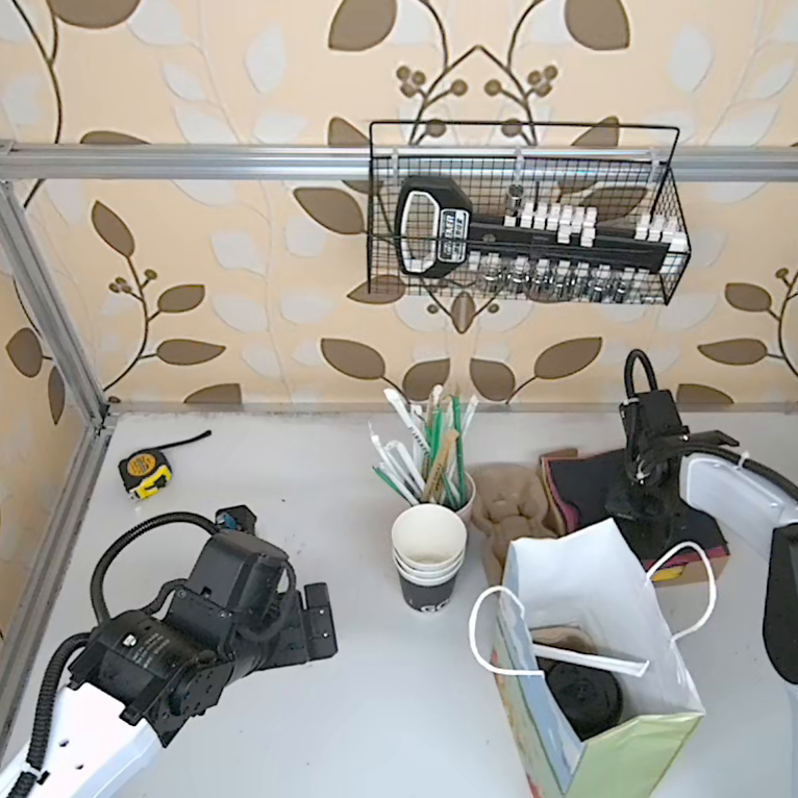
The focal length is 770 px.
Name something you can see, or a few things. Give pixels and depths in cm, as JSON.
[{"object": "yellow black tape measure", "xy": [142, 473], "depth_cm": 111.0}, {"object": "black socket set tool", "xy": [438, 233], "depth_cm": 85.8}, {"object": "pink cup with straws", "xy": [435, 470], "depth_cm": 93.4}]
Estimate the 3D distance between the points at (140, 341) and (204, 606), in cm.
74.0
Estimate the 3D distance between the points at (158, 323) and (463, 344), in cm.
45.5
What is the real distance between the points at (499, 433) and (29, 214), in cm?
73.4
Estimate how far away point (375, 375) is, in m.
1.221
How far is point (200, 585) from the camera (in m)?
0.560
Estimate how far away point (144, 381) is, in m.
1.235
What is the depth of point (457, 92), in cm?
88.5
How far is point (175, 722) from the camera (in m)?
0.507
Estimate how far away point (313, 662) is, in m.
0.690
